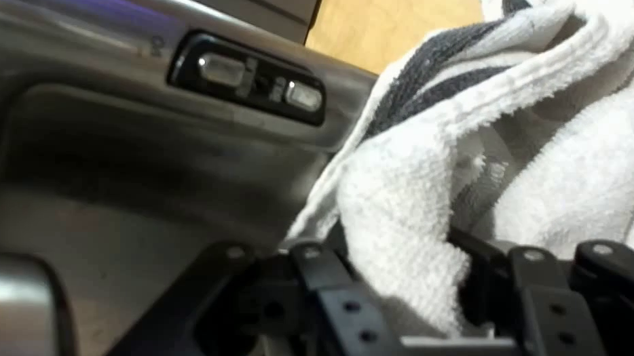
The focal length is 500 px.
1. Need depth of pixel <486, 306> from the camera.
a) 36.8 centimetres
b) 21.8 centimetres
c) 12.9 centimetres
c)
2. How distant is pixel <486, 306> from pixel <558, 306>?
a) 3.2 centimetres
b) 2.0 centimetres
a)
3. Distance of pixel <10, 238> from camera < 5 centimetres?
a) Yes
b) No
b)
